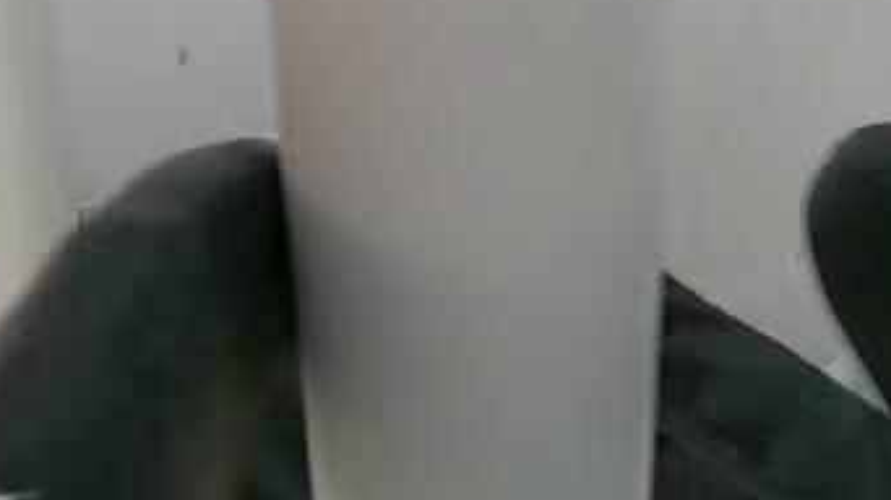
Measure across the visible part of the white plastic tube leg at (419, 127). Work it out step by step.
Actual size ≈ 3.0 cm
Endpoints: (283, 129), (656, 124)
Size in pixels = √((656 - 283)² + (129 - 124)²) = 373 px
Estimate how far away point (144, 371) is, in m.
0.063
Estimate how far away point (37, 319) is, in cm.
6.6
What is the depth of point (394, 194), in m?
0.081
